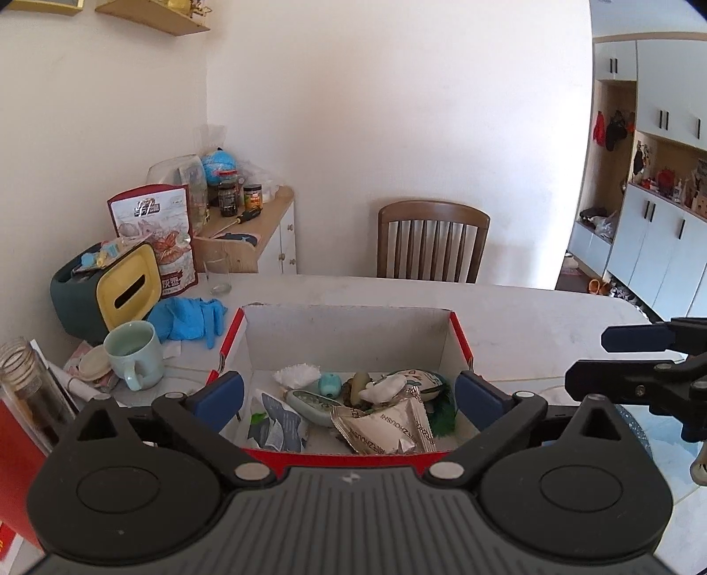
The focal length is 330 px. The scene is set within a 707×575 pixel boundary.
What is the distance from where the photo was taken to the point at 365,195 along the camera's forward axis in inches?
49.24

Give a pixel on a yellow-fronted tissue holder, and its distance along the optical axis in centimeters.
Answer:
(111, 287), 42.3 centimeters

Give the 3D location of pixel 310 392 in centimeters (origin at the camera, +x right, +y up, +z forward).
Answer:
(-5.0, -12.4, 40.3)

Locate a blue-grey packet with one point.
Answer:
[276,419]

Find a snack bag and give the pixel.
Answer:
[154,230]

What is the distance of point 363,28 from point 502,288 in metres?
1.023

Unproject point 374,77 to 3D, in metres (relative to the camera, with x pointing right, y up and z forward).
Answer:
(0.090, 0.788, 1.017)

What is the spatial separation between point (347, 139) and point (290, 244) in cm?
45.3

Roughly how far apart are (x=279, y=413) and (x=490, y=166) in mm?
1244

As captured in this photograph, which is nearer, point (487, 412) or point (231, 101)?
point (487, 412)

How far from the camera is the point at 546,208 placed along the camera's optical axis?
126.4 cm

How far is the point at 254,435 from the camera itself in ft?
1.153

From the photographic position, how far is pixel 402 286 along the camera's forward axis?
0.683 meters

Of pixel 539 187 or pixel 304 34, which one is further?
pixel 539 187

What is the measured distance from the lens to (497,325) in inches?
22.50

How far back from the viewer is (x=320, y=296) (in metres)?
0.643

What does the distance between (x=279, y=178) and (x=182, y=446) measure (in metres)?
1.262

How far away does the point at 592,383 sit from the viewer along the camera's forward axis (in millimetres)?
117

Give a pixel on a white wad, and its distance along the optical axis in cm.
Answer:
[297, 373], 42.0 cm

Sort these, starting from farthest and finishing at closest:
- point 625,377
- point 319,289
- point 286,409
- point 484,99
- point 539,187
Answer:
point 539,187, point 484,99, point 319,289, point 286,409, point 625,377

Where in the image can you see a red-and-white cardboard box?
(344, 331)

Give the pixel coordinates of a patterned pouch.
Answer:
[419, 380]

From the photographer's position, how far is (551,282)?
1.455 m
